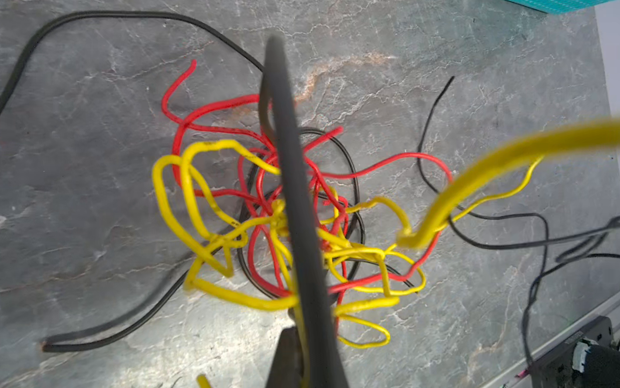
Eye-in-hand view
the point at (107, 154) further from lens than the point at (576, 223)
Nope
the point at (6, 217) further from lens than the point at (604, 247)
Nope
the point at (46, 274) further from lens than the point at (486, 351)
Nope
What depth does the camera see the point at (303, 124) at, in meters?
0.219 m
Measure how far the point at (604, 247) and the point at (303, 124) are from each other. [meters]
0.526 m
What distance is there between the point at (46, 274) and the point at (486, 351), in meters?
0.367 m
